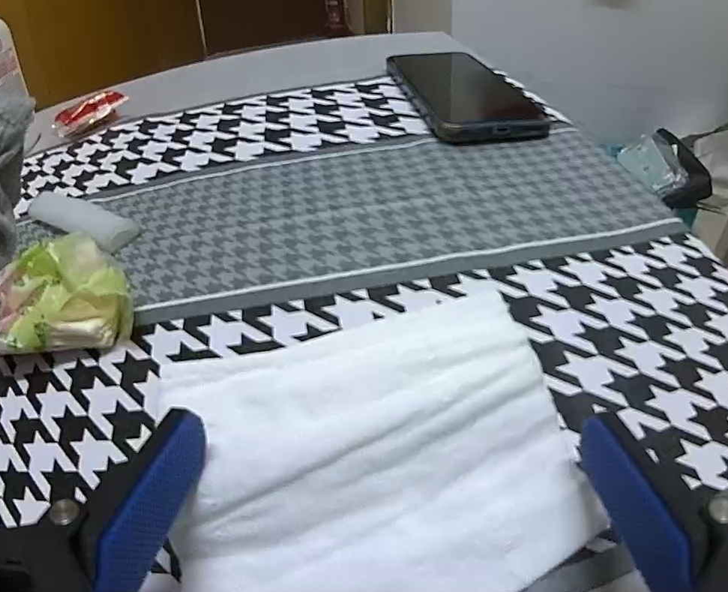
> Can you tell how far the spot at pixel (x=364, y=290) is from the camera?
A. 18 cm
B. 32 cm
A
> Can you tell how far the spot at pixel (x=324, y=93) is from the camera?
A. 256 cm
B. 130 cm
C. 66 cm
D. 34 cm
D
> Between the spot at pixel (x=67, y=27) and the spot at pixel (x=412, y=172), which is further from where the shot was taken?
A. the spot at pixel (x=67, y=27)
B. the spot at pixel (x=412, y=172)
A
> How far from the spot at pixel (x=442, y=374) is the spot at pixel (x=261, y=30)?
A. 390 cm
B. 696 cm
A
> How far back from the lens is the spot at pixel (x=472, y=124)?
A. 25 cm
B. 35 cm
A
